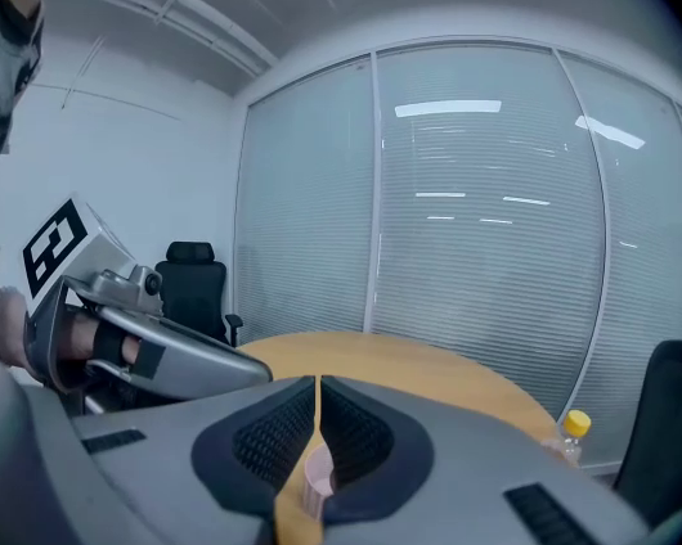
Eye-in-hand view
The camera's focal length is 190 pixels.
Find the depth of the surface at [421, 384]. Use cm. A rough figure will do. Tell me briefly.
The surface at [421, 384] sits 51 centimeters from the camera.
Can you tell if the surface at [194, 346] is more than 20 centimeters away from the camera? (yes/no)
No
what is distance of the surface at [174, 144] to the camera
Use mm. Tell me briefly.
The range from the camera to the surface at [174, 144] is 974 millimeters.
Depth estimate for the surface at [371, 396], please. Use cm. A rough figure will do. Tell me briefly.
From the viewpoint of this photo, the surface at [371, 396] is 8 centimeters away.
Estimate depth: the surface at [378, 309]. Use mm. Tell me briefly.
Seen from the camera, the surface at [378, 309] lies at a depth of 915 millimeters.
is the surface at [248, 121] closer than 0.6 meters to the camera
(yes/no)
No
